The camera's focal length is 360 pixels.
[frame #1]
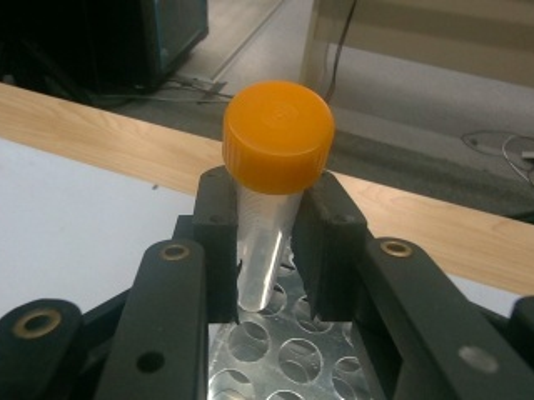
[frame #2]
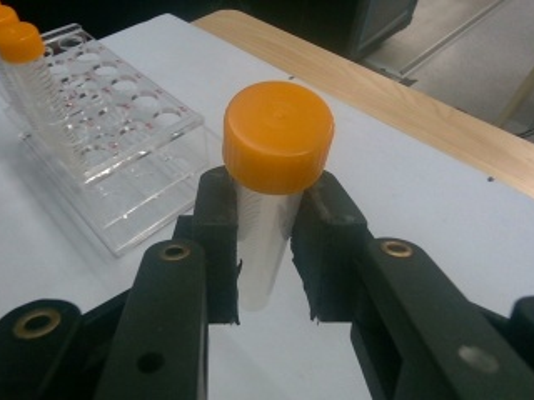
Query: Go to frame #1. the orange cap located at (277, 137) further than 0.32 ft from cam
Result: No
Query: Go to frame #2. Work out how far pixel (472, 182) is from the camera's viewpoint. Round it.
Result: About 1 ft
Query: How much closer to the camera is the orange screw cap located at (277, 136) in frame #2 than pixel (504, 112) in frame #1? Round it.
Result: 6 ft
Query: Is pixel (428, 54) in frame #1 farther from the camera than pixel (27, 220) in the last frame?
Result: Yes
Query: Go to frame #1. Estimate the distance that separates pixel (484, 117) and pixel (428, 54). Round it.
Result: About 2 ft
